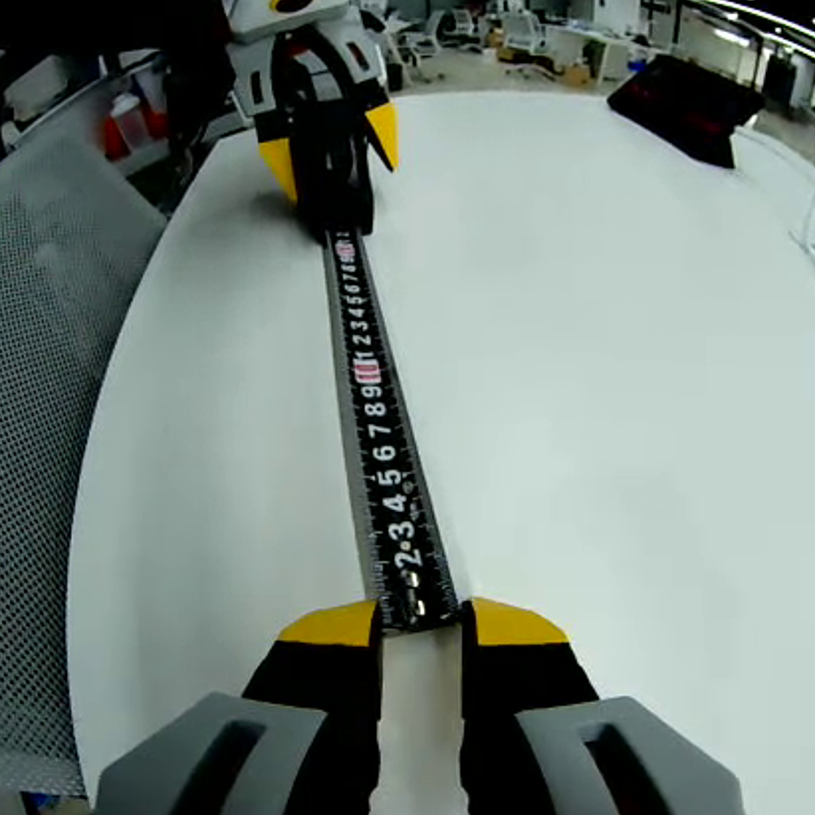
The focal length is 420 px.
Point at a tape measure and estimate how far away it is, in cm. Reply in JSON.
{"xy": [399, 534], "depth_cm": 13.4}
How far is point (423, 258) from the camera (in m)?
0.241
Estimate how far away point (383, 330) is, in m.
0.199
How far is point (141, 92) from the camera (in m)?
0.846
